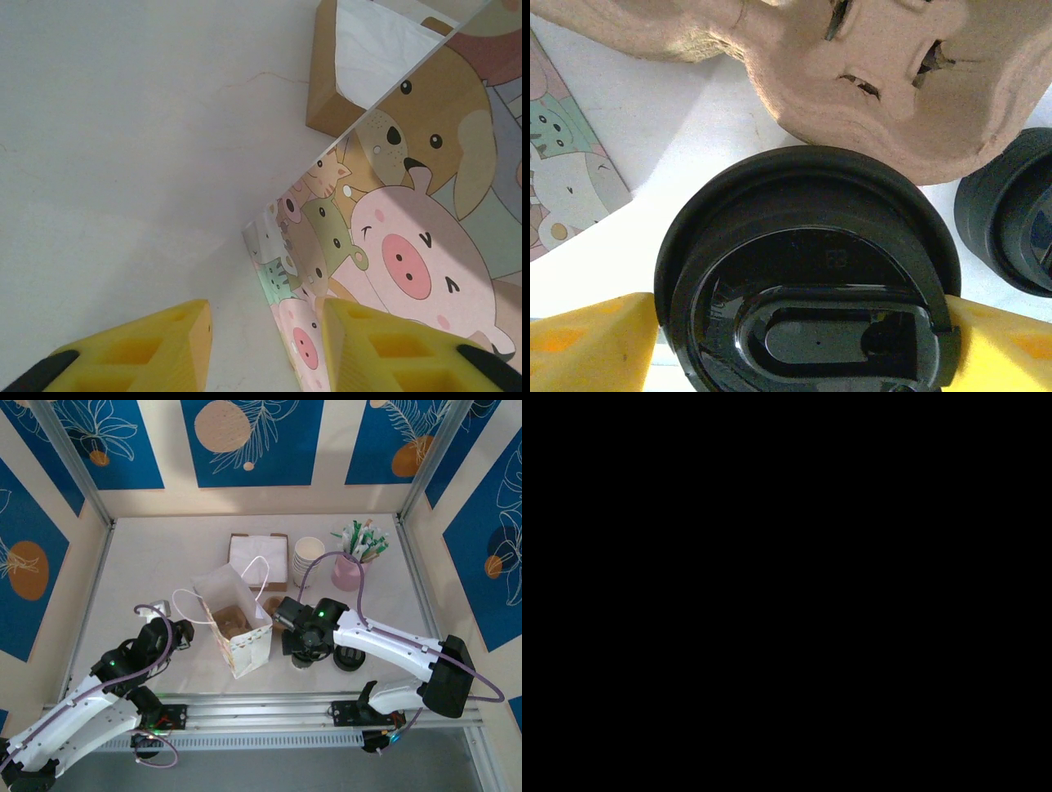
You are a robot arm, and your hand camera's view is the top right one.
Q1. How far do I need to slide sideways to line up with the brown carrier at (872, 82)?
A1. right 34 millimeters

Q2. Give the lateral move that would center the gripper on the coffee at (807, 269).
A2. right 3 millimeters

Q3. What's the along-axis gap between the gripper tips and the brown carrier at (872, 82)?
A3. ~77 millimeters

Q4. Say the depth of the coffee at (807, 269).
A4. ~76 millimeters

